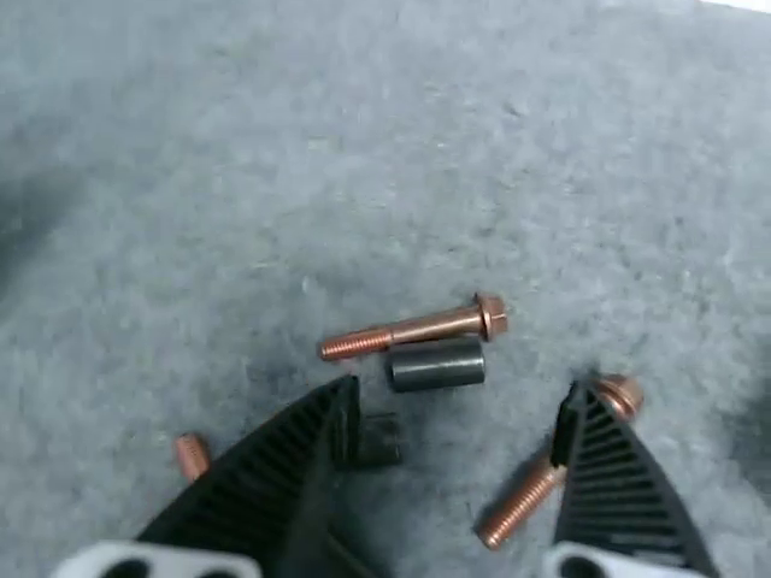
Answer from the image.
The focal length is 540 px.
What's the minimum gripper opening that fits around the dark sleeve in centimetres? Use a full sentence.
Edge to edge, the dark sleeve spans 1.6 centimeters.
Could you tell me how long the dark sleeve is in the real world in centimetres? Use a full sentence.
At its longest, the dark sleeve measures roughly 3.5 centimeters.
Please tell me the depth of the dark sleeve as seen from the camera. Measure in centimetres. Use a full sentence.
As far as I can tell, the dark sleeve is 19.3 centimeters from the camera.
